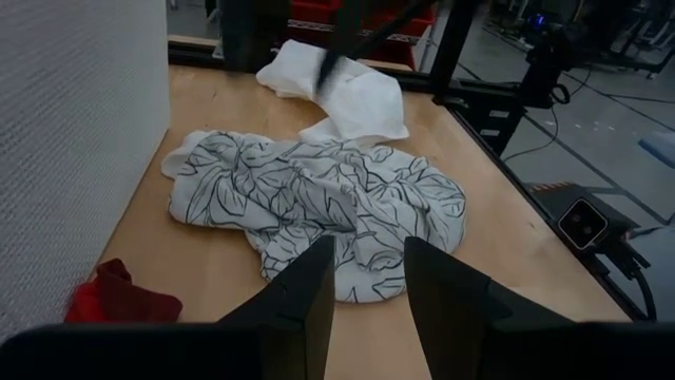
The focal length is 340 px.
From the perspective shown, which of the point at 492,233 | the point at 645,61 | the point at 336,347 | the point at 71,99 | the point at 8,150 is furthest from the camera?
the point at 645,61

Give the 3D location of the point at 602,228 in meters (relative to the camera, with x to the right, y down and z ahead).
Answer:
(0.274, 0.037, 0.352)

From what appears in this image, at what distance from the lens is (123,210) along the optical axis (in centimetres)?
30.2

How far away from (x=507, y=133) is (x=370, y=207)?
2.113 feet

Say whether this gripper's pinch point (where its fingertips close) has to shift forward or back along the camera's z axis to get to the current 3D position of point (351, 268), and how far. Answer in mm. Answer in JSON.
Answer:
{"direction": "forward", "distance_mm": 166}

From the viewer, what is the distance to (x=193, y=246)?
11.47 inches

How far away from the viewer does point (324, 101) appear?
49.2cm

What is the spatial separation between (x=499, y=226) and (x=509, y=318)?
36.6 centimetres

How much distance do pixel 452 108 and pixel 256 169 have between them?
1.609 ft

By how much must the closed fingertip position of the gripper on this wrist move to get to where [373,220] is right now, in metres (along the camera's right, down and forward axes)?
(0.017, 0.002, 0.160)

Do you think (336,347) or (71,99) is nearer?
(71,99)

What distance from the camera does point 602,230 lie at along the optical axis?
1.156ft

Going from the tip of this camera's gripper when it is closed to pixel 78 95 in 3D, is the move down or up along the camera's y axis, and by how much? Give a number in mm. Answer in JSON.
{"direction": "up", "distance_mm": 79}

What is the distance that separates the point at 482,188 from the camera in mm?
450

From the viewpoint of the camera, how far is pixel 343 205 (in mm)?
291

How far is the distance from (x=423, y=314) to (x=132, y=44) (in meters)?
0.31

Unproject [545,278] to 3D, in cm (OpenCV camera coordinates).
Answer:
(20.4, 8.4, 33.6)

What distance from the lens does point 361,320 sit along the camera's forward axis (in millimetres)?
263

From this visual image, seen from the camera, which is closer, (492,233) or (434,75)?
(492,233)

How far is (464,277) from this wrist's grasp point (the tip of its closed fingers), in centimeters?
3.8

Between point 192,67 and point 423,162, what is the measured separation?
47.2 centimetres

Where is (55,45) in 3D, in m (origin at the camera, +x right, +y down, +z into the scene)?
(-0.151, -0.078, 0.179)

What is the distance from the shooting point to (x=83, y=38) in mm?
205

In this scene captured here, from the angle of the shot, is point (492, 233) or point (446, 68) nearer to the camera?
point (492, 233)

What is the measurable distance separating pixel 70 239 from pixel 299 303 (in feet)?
0.73

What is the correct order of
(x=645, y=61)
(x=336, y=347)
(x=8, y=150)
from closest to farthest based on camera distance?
1. (x=8, y=150)
2. (x=336, y=347)
3. (x=645, y=61)

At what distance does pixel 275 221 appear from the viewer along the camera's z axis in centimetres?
30.7
